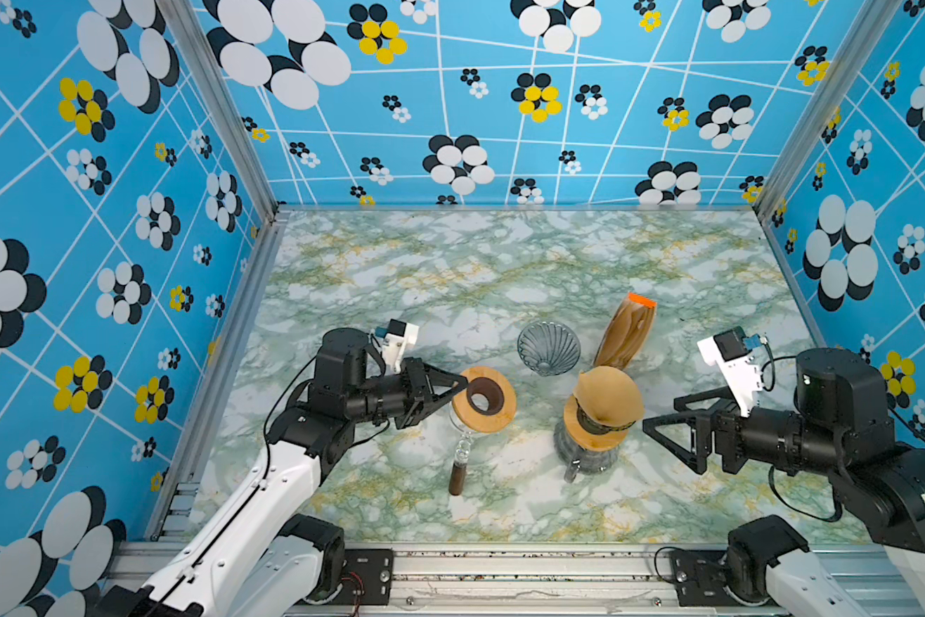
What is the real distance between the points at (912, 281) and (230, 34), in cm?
124.3
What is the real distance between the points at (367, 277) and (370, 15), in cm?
51.1
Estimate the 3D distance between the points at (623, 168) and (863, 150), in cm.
44.7
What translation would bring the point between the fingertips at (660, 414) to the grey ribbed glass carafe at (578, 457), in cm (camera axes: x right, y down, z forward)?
-7.5, 11.3, 14.9
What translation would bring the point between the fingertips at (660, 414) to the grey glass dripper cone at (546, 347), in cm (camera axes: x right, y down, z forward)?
-10.4, -2.6, 31.0
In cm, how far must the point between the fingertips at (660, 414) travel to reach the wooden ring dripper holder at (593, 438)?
16.8
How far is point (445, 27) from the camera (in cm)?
94.0
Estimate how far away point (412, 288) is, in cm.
108.3
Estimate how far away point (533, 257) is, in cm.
114.2
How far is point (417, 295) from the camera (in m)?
1.075
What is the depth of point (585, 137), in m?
1.121
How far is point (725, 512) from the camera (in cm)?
81.2
